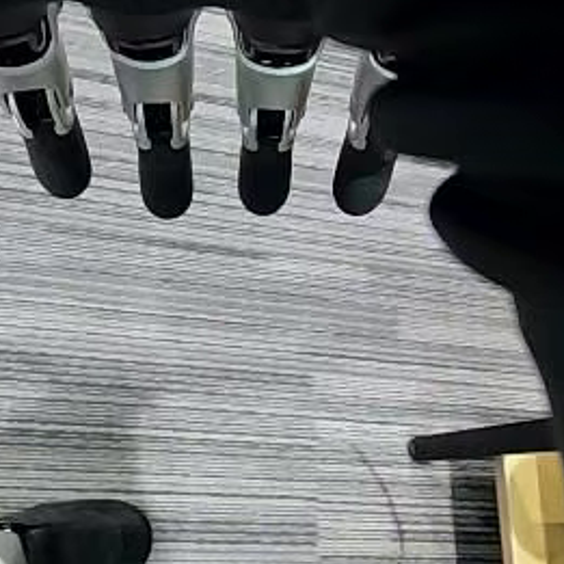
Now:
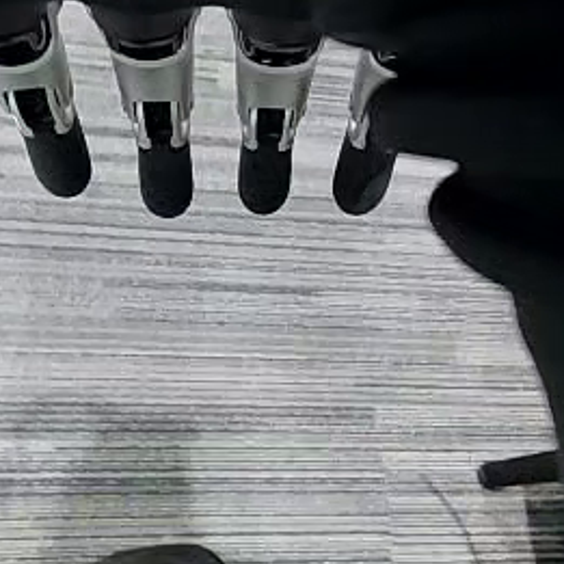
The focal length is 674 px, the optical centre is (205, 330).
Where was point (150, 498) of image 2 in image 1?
[77, 452]
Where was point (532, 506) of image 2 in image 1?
[457, 481]
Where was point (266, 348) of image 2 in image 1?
[208, 308]
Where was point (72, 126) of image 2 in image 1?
on the gripper
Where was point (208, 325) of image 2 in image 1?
[150, 279]
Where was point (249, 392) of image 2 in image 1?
[187, 351]
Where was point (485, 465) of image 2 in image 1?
[415, 439]
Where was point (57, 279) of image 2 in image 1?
out of view
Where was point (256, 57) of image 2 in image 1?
on the gripper
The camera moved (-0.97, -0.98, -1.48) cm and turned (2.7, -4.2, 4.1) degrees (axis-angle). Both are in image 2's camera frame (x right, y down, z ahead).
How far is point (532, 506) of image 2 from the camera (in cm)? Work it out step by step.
Match in image 1: (457, 481)
Lens distortion: small
With the camera's turn undone = (457, 481) rotated by (-2.7, 4.2, -4.1) degrees = (530, 499)
Shift in y = 499 - 506 = -7 px, too small to triangulate
Estimated depth ≈ 61.2 cm
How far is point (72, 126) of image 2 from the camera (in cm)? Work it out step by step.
Match in image 1: it moves with the camera, so can't triangulate
Estimated depth ≈ 16.6 cm
